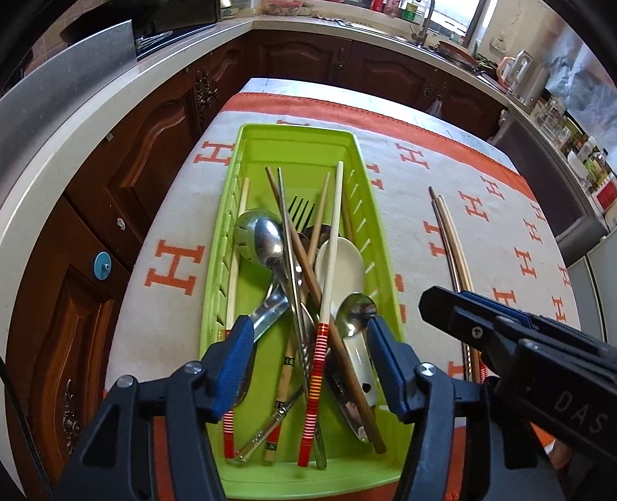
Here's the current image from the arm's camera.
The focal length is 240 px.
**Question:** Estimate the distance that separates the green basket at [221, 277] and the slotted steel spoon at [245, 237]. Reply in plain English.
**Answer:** It's about 42 millimeters.

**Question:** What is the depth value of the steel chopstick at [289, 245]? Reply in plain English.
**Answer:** Depth: 168 millimeters.

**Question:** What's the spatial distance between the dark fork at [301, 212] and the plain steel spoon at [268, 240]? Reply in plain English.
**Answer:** Around 36 millimeters, point to point.

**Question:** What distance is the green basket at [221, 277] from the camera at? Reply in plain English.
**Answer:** Maybe 153 millimeters.

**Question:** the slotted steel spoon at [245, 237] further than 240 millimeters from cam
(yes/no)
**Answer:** no

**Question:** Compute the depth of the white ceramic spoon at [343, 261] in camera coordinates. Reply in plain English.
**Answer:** The camera is 171 millimeters from the white ceramic spoon at [343, 261].

